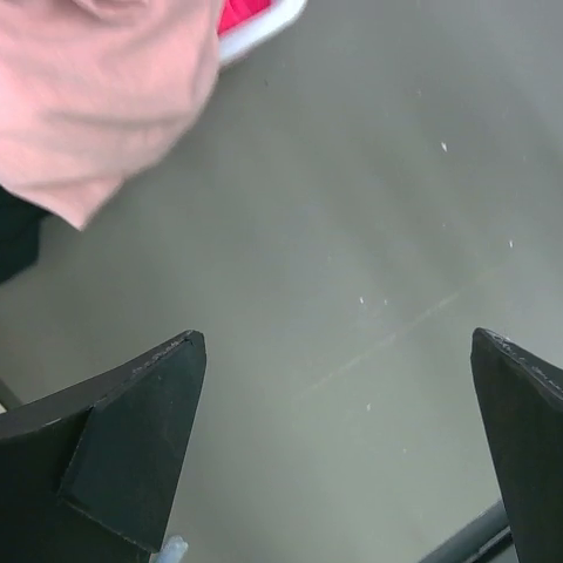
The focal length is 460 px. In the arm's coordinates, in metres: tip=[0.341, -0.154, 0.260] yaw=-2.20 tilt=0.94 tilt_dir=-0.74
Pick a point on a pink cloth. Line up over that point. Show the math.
Pink cloth: pixel (75, 93)
Going straight down, the gripper lands at: (297, 321)
Offset right in the image ≈ -0.099 m
Offset up in the image ≈ 0.096 m
Image right, in the arm's axes = (cos(yaw), sin(yaw)) = (cos(-2.20), sin(-2.20)) = (-0.589, -0.808)
Image up, in the arm's axes = (-sin(yaw), cos(yaw)) = (0.808, -0.589)
Move = offset right × image right + offset up × image up = -0.099 × (-0.589, -0.808) + 0.096 × (0.808, -0.589) = (0.136, 0.023) m
Goal = tip + move = (0.341, -0.154) + (0.136, 0.023) = (0.477, -0.131) m
Distance to move = √(0.136² + 0.023²) = 0.138 m
Already lined up (within 0.02 m)? 0.138 ≥ 0.02, so no
